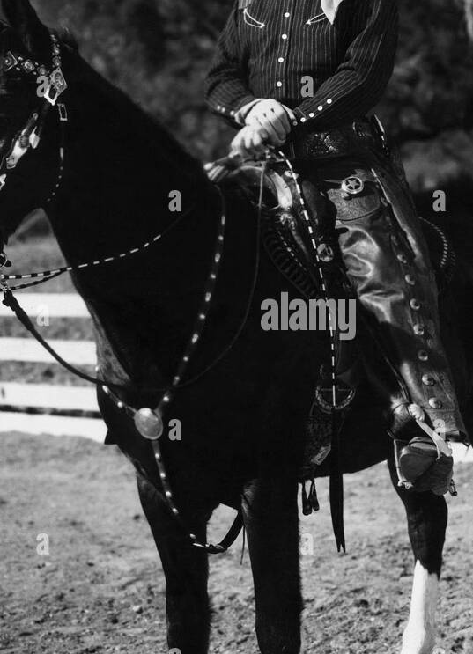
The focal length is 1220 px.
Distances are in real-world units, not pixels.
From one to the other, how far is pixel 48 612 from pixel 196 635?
8.50 feet

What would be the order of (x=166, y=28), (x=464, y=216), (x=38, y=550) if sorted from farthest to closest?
(x=166, y=28) → (x=38, y=550) → (x=464, y=216)

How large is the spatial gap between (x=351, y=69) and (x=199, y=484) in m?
1.43

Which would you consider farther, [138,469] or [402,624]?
[402,624]

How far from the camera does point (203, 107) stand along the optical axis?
1908 cm

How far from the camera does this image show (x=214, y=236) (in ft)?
12.7

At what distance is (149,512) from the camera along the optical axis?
3975mm

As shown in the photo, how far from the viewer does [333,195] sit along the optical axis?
4.05m

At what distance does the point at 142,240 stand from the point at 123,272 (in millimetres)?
112

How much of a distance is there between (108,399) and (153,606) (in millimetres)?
2804

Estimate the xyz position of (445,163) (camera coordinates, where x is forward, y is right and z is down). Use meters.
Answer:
(19.61, 3.37, -2.65)

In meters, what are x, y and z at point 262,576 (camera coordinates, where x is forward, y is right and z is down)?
(3.78, 0.08, 0.78)

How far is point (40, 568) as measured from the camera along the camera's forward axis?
7.23 m

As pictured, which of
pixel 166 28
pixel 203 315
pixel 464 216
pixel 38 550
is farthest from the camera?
pixel 166 28

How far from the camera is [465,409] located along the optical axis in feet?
16.4

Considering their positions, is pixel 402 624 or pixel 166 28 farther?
pixel 166 28

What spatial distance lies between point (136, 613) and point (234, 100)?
125 inches

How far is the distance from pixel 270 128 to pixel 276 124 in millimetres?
22

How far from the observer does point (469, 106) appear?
17.1 m

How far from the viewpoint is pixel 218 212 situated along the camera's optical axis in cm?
391

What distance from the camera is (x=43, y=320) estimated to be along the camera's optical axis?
13.7 meters

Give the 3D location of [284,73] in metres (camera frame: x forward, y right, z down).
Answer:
(4.13, 0.16, -0.86)
